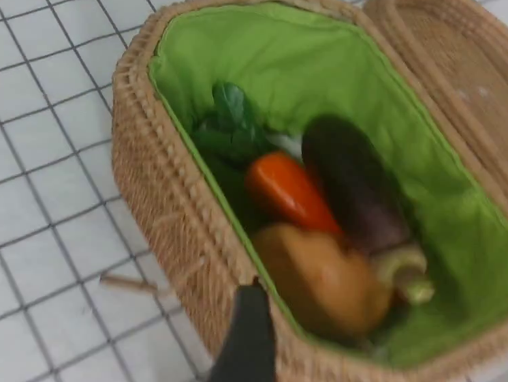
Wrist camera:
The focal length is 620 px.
What is the longest dimension of the eggplant at (x=355, y=181) (cm)? Roughly is fine.
Answer:
14 cm.
Ignore everything else; how wide is the eggplant at (x=355, y=181) (cm)? Roughly is fine.
Answer:
4 cm.
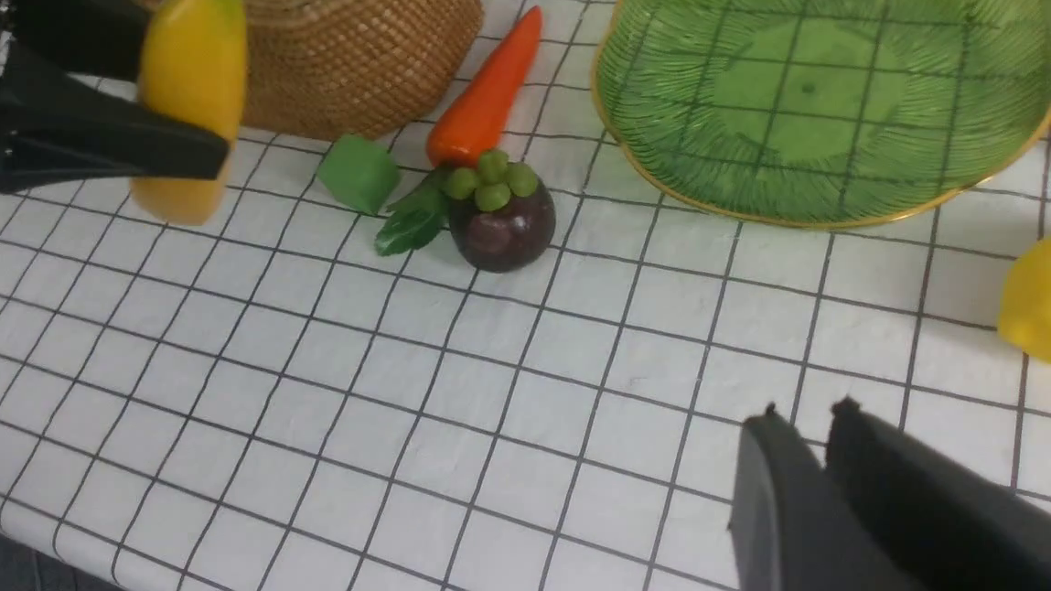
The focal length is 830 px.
Ignore everything else; how wide is the mangosteen at (x=499, y=196) (cm)? Roughly is fine.
Answer:
6 cm.
